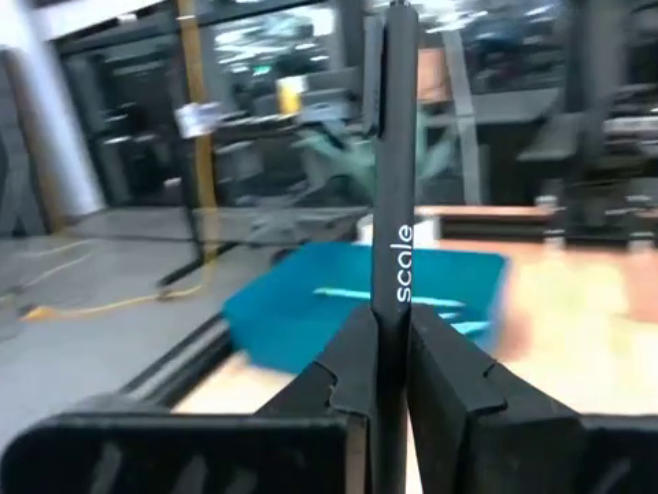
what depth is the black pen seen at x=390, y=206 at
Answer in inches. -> 4.0 in
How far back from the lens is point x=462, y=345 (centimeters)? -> 8.2 cm
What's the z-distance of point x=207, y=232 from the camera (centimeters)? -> 361.8 cm
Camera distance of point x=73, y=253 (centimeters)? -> 381.4 cm
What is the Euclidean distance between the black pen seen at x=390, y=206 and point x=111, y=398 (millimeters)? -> 293 mm
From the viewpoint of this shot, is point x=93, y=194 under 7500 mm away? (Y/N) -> Y
